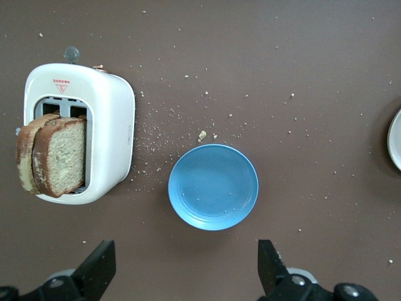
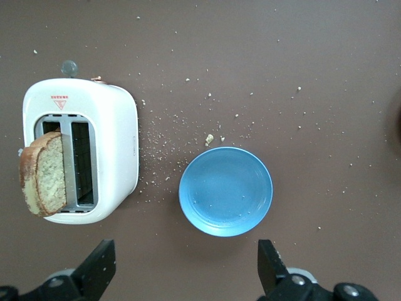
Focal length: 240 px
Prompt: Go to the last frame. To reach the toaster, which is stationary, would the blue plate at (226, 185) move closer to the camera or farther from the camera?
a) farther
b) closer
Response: b) closer

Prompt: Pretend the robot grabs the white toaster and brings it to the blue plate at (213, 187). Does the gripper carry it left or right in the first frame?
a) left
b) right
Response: b) right

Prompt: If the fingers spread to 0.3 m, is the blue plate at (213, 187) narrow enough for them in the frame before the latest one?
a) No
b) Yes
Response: b) Yes

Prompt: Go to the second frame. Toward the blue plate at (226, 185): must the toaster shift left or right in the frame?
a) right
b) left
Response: a) right

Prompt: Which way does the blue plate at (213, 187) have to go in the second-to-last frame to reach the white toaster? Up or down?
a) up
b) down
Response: a) up

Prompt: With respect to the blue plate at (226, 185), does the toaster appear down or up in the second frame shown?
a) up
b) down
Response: a) up

